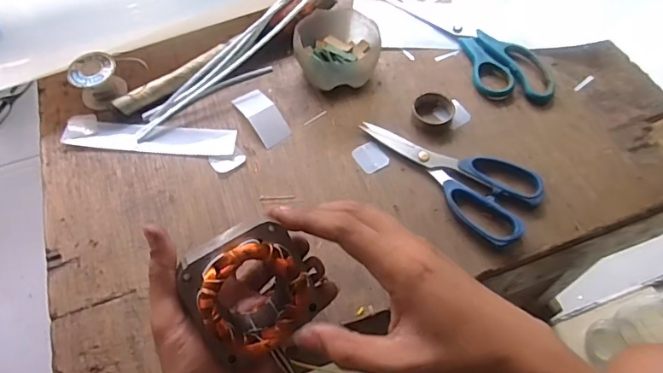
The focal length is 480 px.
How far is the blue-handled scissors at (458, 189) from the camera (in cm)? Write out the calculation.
Opposite edges: (362, 130), (517, 216)
Physical size across the view ≈ 17.1 cm
Apparent size = √((517 − 362)² + (216 − 130)²) = 177 px
Distance from the camera = focal length × physical size ÷ apparent size = 480 × 17.1 ÷ 177 = 46.4 cm
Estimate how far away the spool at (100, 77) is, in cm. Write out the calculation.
Opposite edges: (74, 60), (110, 108)
Physical size across the view ≈ 6.6 cm
Apparent size = √((110 − 74)² + (108 − 60)²) = 60 px
Distance from the camera = focal length × physical size ÷ apparent size = 480 × 6.6 ÷ 60 = 52.8 cm
